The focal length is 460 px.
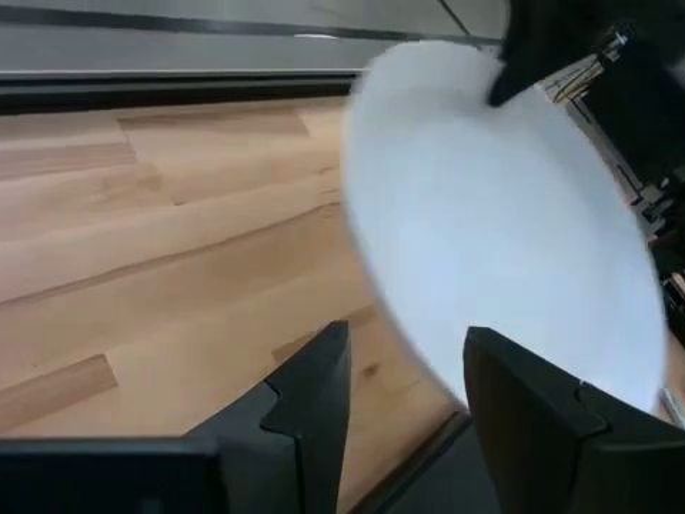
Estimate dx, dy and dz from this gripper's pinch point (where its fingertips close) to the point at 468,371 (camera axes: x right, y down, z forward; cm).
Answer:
(1.2, 0.5, -1.0)

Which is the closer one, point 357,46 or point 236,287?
point 236,287

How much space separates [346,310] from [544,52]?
0.786ft

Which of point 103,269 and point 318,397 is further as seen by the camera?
point 103,269

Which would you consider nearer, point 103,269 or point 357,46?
point 103,269

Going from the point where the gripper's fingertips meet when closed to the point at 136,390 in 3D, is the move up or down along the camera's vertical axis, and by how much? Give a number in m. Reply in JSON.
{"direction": "down", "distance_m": 0.061}

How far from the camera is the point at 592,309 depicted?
29.7 cm

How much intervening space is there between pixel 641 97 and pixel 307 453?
1192 mm

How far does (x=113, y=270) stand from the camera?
314mm

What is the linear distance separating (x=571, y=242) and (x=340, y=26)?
2.342 metres

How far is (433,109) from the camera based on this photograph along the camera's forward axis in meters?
0.305

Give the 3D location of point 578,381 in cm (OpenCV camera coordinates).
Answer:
(3.8, 2.0, 7.3)

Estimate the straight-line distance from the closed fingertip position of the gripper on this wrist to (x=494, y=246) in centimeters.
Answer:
19.9

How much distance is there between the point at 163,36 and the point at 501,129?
174.4 cm

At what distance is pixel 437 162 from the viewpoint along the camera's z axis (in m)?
0.295

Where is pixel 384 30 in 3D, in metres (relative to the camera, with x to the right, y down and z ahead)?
(0.235, -1.256, 2.559)

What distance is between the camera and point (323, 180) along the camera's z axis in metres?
0.450

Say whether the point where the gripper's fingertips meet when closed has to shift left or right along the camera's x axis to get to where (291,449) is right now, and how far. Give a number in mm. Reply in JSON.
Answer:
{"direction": "left", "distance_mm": 22}

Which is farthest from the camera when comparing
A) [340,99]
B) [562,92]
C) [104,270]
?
[562,92]

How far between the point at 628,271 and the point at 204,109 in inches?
14.76

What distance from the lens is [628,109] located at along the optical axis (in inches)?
39.51

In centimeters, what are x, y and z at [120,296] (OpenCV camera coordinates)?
(-14.5, 2.6, 30.8)

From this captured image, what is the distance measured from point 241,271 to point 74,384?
0.132 metres

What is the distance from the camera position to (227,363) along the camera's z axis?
0.318m

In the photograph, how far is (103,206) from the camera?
0.334 m

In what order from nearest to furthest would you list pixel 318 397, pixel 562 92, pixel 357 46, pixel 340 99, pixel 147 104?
pixel 318 397 < pixel 147 104 < pixel 340 99 < pixel 562 92 < pixel 357 46

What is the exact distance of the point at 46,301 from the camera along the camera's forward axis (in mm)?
287
